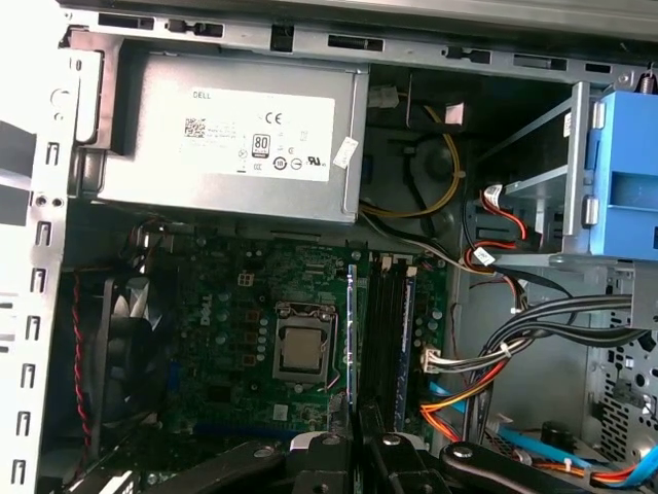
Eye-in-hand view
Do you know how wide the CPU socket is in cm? about 4.6 cm
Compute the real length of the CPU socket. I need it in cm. about 6.6 cm
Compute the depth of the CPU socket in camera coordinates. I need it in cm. about 34.0 cm
